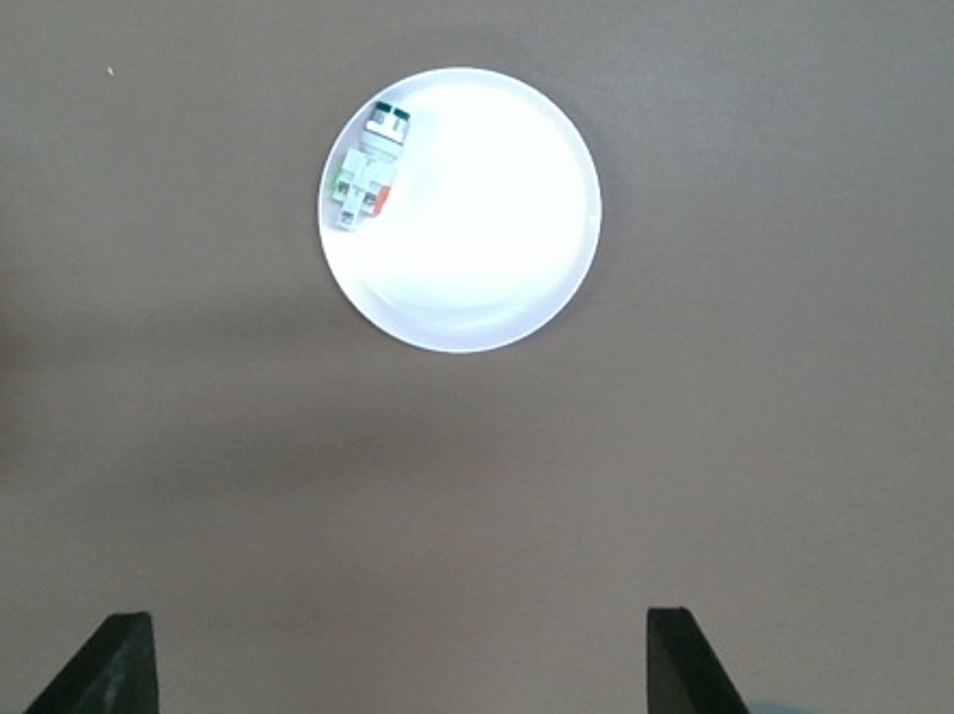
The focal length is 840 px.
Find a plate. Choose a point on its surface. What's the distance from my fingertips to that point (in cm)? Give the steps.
Where the fingertips would meet: at (400, 626), depth ~ 16.4 cm
Plate: at (478, 249), depth ~ 56.4 cm
Ahead = object depth - fingertip depth = 56.4 - 16.4 = 40.0 cm
Right of the fingertips ~ 2.6 cm
Down from the fingertips ~ -10.9 cm
Total distance = sqrt(ahead**2 + right**2 + down**2) = sqrt(40.0**2 + 2.6**2 + (-10.9)**2) = 41.5 cm
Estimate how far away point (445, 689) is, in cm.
61.4
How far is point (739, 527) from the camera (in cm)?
58.8
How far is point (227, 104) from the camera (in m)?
0.556
